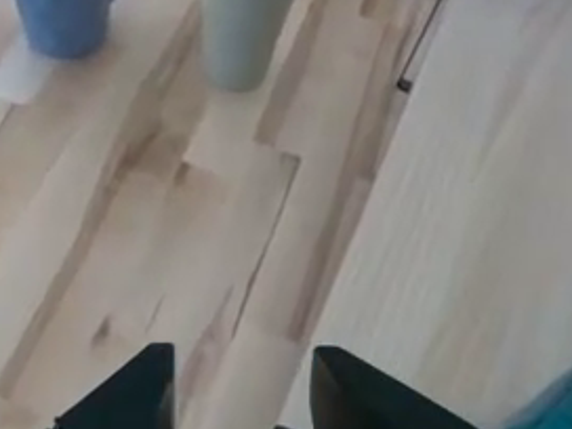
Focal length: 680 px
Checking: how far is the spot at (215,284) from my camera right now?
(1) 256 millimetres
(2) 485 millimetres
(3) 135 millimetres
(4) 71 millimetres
2
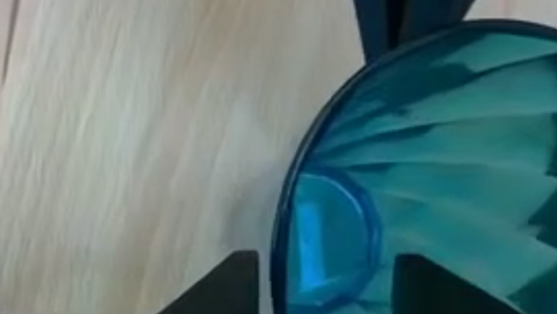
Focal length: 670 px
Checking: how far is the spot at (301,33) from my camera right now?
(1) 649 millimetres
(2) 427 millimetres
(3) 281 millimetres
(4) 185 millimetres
3
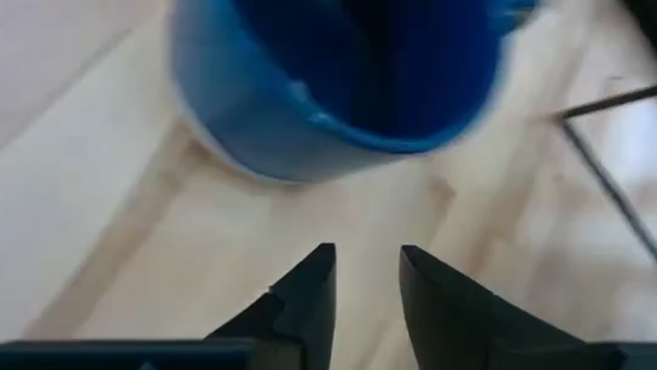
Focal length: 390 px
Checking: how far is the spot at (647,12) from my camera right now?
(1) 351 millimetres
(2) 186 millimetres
1
